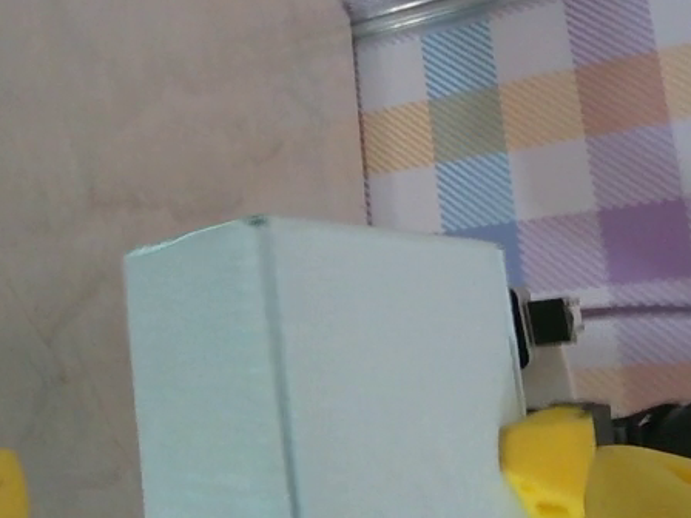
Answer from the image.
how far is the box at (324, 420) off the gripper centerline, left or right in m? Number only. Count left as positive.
-0.004

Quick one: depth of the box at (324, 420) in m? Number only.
0.125

